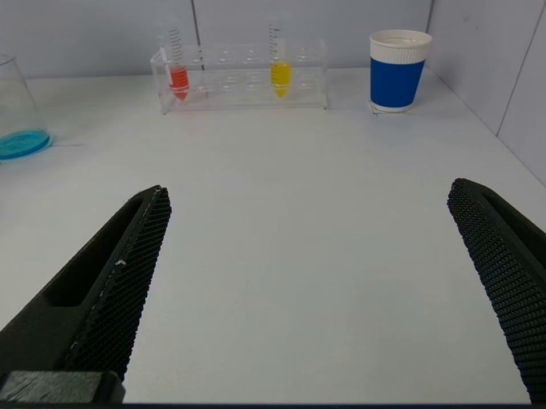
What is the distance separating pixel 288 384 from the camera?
0.701ft

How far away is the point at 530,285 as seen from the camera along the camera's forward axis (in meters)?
0.081

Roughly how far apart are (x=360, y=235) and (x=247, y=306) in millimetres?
116

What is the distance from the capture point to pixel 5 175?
1.376ft

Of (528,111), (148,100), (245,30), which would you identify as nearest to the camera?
(528,111)

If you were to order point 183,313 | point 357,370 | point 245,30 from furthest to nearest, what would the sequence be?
point 245,30
point 183,313
point 357,370

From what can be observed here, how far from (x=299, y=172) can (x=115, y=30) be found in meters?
0.472

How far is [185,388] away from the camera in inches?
8.48

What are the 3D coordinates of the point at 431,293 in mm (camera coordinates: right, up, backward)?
(113, -64, -260)

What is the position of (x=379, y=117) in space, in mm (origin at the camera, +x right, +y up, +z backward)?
(142, 117, -495)

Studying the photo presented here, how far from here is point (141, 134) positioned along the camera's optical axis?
0.482m

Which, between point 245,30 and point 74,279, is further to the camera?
point 245,30

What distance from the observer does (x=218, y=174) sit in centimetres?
39.9

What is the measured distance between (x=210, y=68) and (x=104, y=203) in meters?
0.399

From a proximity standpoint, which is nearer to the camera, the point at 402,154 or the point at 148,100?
the point at 402,154

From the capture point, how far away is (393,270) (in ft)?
0.918

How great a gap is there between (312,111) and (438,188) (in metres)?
0.221

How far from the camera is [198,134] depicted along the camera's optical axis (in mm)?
478

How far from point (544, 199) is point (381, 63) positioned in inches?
9.62

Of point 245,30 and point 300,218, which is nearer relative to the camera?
point 300,218

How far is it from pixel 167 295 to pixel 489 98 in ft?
1.445

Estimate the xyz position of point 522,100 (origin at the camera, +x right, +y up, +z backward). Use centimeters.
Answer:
(26.8, 11.2, -39.1)

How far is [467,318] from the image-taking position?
9.55 inches
